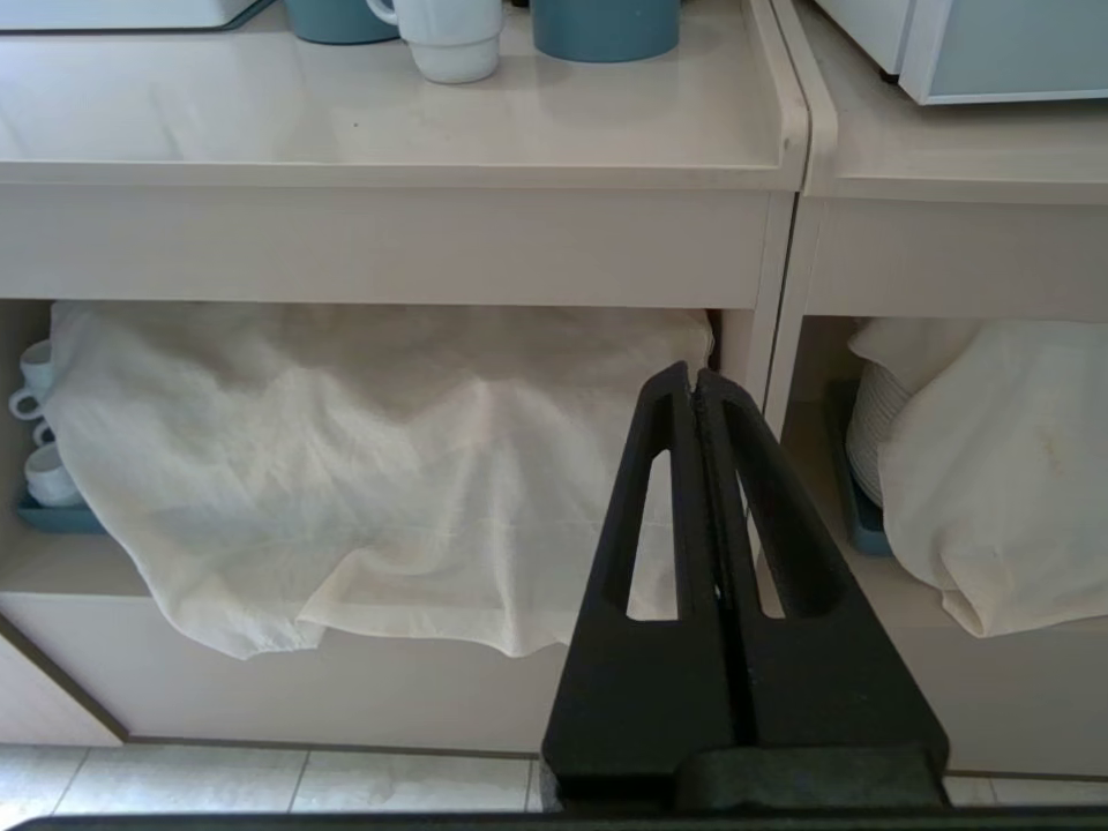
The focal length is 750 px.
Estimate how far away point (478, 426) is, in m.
0.734
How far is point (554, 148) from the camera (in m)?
0.459
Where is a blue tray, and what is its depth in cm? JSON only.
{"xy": [860, 511], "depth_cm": 84.7}
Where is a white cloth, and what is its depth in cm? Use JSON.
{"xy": [342, 459], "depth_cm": 76.5}
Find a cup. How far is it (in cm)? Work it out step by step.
Pixel: (29, 396)
Opposite edges: (23, 420), (45, 341)
Span in pixels = sqrt((45 - 23)^2 + (420 - 341)^2) = 82 px
True span ≈ 9.8 cm
Distance from the camera = focal length * true span / span in pixels = 750 * 9.8 / 82 = 89.6 cm
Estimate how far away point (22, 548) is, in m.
0.851
